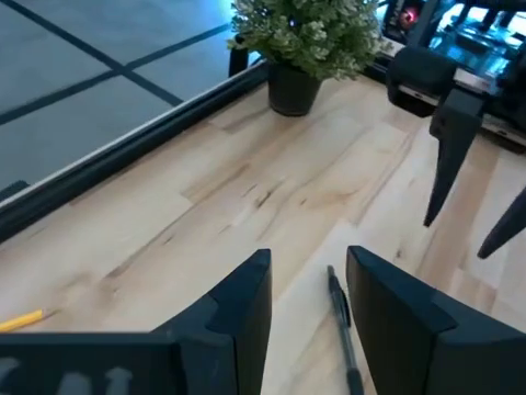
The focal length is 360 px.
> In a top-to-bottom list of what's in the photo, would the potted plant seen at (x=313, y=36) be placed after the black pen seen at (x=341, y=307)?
no
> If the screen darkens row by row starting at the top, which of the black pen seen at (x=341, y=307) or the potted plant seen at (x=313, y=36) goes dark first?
the potted plant
